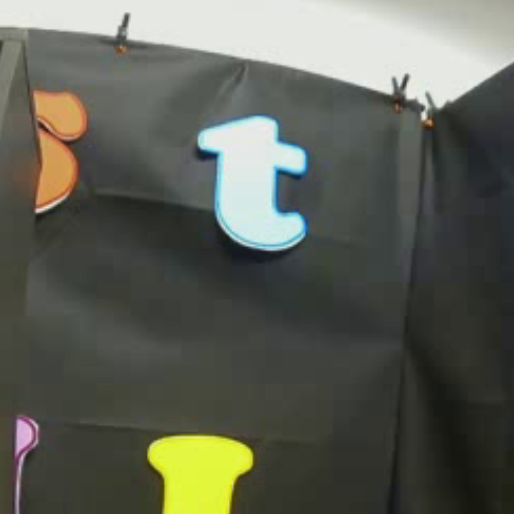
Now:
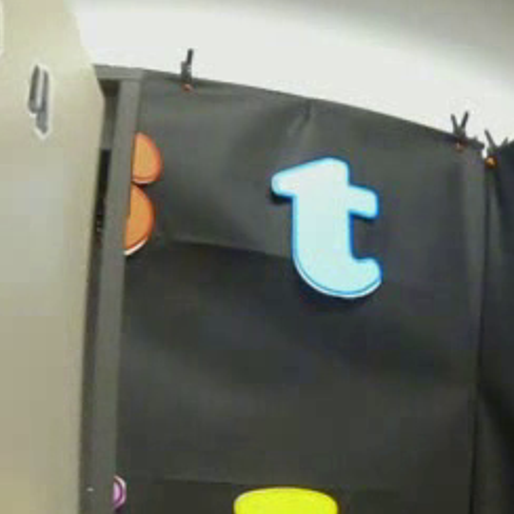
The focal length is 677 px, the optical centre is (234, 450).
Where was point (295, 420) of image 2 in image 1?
[213, 369]
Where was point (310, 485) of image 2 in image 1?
[226, 434]
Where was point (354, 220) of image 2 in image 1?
[281, 175]
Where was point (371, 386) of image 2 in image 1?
[292, 339]
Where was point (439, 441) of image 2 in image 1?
[361, 396]
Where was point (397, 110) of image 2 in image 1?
[335, 72]
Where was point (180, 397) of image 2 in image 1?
[96, 343]
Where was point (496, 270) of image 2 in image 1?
[428, 229]
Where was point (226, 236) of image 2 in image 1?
[148, 190]
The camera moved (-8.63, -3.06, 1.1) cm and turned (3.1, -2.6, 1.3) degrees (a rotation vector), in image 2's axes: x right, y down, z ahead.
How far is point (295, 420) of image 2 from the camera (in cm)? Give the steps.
Same point in image 1: (213, 369)
Lens distortion: too large to triangulate
Depth by eye ~ 107.4 cm
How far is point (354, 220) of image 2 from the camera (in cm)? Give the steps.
Same point in image 1: (281, 175)
Lens distortion: too large to triangulate
Depth by eye ~ 111.0 cm
